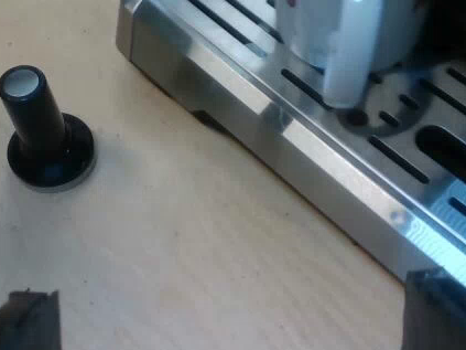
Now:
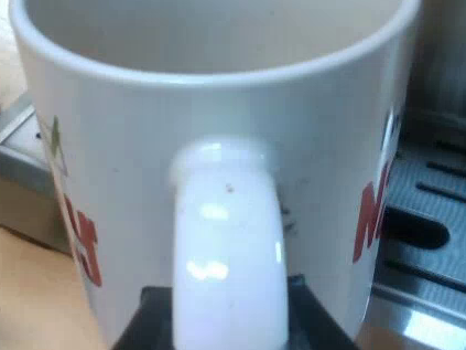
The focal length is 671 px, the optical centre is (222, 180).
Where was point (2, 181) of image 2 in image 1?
[145, 28]
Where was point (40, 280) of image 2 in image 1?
[155, 121]
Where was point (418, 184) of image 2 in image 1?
out of view
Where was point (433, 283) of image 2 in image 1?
out of view
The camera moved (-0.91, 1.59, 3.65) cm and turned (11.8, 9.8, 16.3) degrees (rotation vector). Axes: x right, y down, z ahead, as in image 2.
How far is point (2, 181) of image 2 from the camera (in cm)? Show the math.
Match in image 1: (145, 28)
Lens distortion: small
Corrected for the turn = (145, 28) rotated by (-11.8, -9.8, -16.3) degrees = (8, 209)
Parallax in y = 209 − 181 = 28 px
Pixels from centre = 209 − 180 = 29 px
Depth = (focal length × move down − pixels from centre × move ahead) ÷ parallax = (671 × 1.59 − 29 × 3.65) ÷ 28 = (1066.89 − 105.85) ÷ 28 = 961.04 ÷ 28 = 34.3 cm
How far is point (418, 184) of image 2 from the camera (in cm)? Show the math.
Match in image 1: out of view, so can't triangulate
Estimated depth ≈ 31.4 cm
